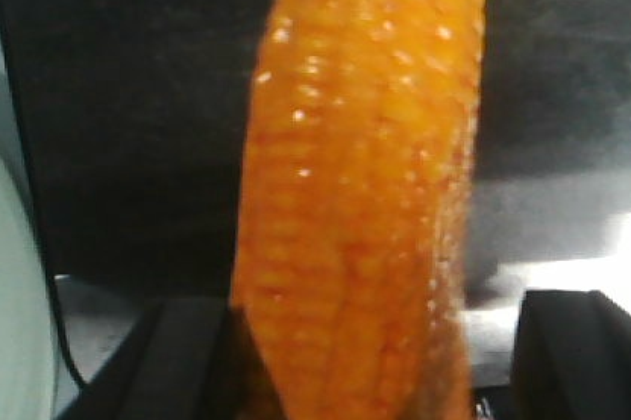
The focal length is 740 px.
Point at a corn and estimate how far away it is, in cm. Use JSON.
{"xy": [363, 182], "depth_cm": 10.6}
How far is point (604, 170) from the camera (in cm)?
15.2
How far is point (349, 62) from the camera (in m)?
0.106
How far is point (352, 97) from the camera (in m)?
0.106
